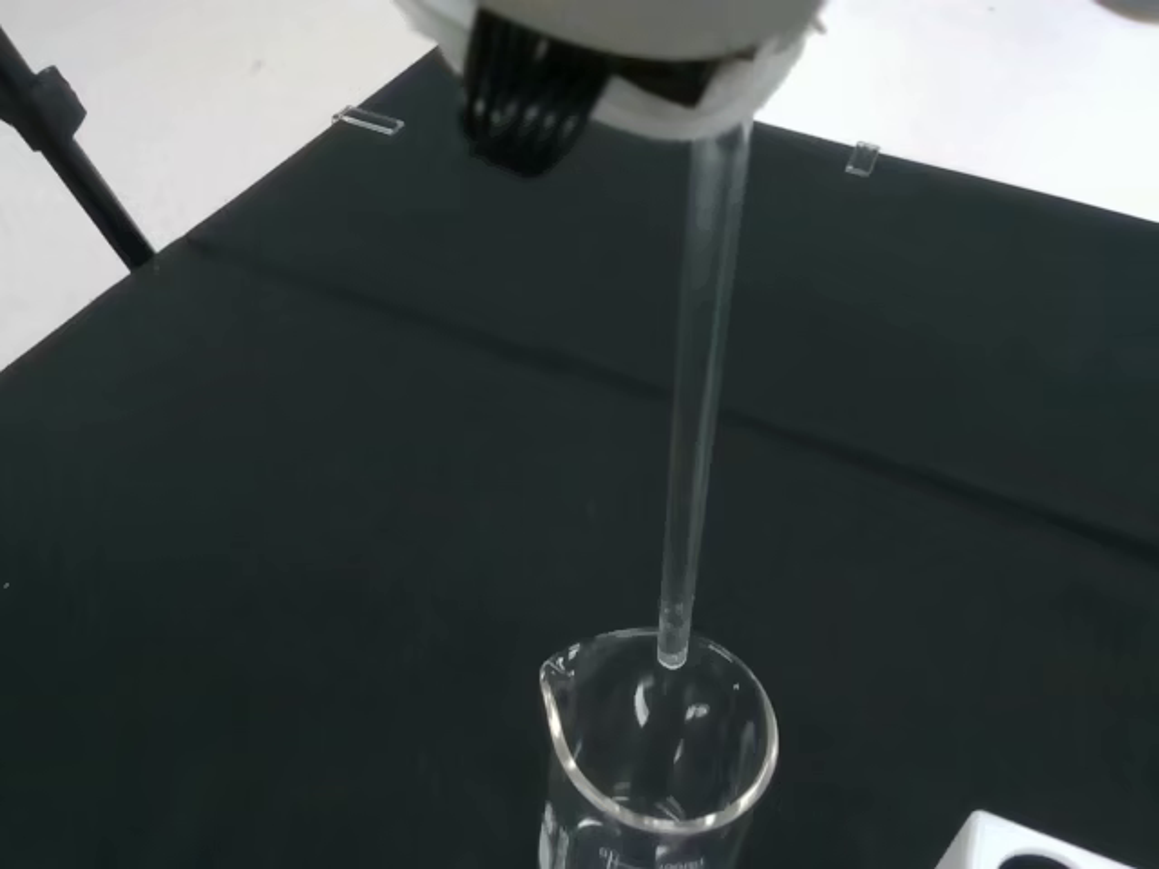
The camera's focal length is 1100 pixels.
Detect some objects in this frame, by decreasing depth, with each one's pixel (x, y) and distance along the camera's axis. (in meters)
1. clear plastic clip: [862, 158]; 0.809 m
2. clear plastic clip: [384, 125]; 0.786 m
3. black tripod leg: [22, 102]; 0.605 m
4. glass beaker: [654, 766]; 0.380 m

